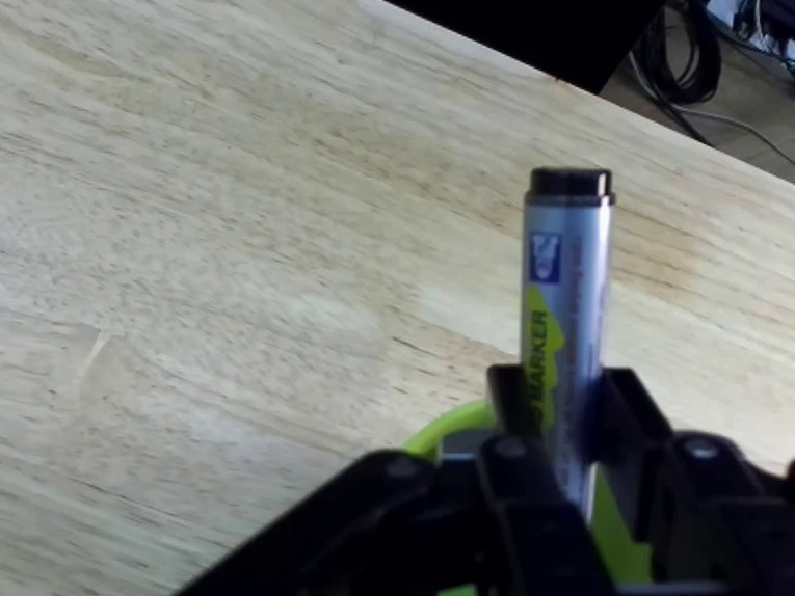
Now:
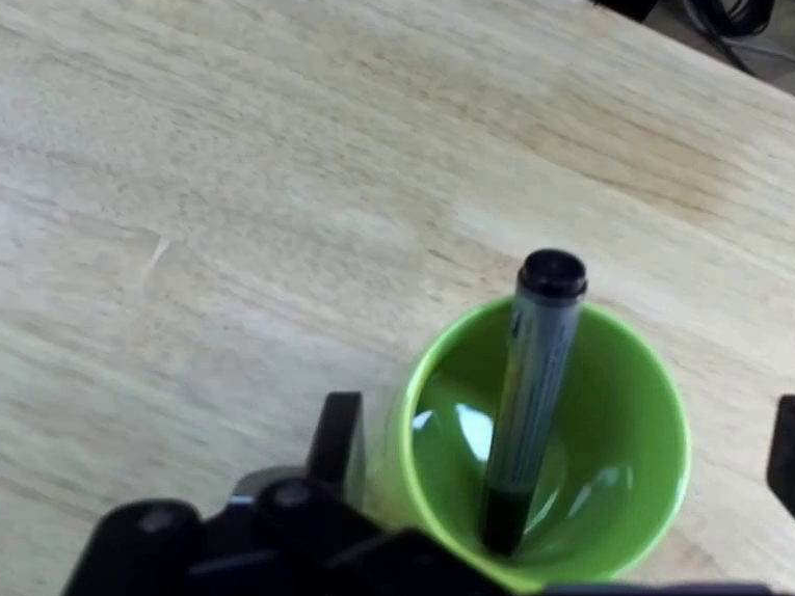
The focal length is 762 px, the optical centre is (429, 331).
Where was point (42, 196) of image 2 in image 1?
out of view
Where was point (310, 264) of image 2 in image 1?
[264, 356]
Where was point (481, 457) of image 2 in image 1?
hidden
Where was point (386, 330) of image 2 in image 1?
[347, 427]
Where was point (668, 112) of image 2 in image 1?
[635, 187]
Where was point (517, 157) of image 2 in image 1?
[482, 236]
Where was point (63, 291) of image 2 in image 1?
out of view
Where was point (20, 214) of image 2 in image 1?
out of view
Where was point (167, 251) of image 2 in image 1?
[106, 347]
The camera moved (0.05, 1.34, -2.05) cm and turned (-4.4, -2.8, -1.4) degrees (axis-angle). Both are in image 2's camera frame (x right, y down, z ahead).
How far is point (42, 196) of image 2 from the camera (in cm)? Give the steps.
Same point in image 1: out of view, so can't triangulate
Depth ≈ 29.5 cm
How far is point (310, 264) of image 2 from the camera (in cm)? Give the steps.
Same point in image 1: (264, 356)
Lens distortion: small
Without the rotation = (264, 356) rotated by (4.4, 2.8, 1.4) degrees = (303, 294)
Shift in y = 294 − 264 = 30 px
Pixels from centre = 294 − 331 = -37 px
Depth = (focal length × move down − pixels from centre × move ahead) / shift = (762 × 1.34 − (-37) × (-2.05)) / 30 = (1021.08 − 75.85) / 30 = 945.23 / 30 = 31.5 cm
